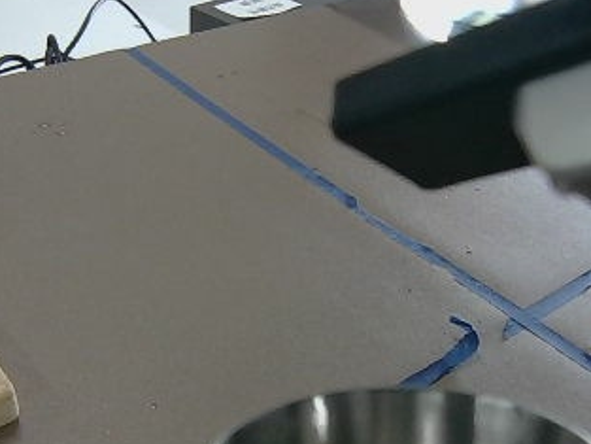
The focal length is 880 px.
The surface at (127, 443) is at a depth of 14 inches.
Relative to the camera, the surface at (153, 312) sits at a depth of 17 inches.
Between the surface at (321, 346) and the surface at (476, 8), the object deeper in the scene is the surface at (321, 346).
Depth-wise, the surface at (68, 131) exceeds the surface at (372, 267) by 4 inches.
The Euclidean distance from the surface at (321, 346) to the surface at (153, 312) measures 3 inches.
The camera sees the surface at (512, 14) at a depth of 4 inches.
